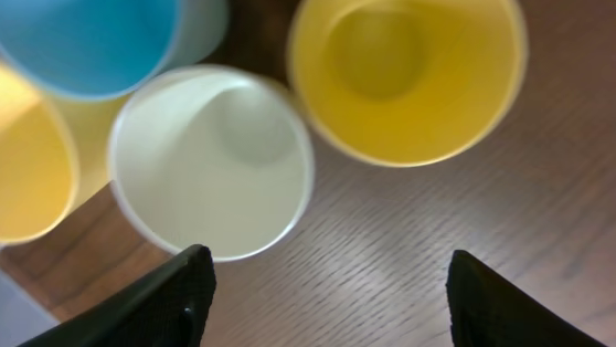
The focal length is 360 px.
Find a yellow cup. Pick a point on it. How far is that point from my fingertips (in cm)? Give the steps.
Where the fingertips would meet: pixel (325, 278), depth ≈ 9.5 cm
Yellow cup: pixel (409, 55), depth ≈ 19.8 cm
Ahead = object depth − fingertip depth = 19.8 − 9.5 = 10.3 cm
Right of the fingertips ≈ 4.6 cm
Down from the fingertips ≈ -8.5 cm
Total distance = √(ahead² + right² + down²) = √(10.3² + 4.6² + (-8.5)²) = 14.1 cm
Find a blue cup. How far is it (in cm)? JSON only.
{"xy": [97, 17], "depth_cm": 16.4}
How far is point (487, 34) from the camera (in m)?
0.13
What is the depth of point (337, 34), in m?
0.20
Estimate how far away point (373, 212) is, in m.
0.23
